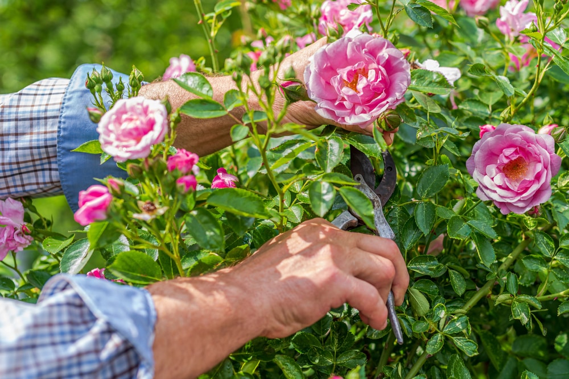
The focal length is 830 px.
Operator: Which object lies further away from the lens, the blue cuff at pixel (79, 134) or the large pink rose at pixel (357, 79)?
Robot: The blue cuff.
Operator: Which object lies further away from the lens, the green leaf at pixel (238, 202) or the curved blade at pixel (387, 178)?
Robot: The curved blade.
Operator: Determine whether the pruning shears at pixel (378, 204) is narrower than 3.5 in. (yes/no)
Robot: yes
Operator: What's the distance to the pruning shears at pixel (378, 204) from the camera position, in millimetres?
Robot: It's 792 mm away.
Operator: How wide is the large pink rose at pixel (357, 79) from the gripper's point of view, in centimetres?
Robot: It's about 9.3 cm across.
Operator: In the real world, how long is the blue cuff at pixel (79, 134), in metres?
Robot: I'd say 0.172 m.
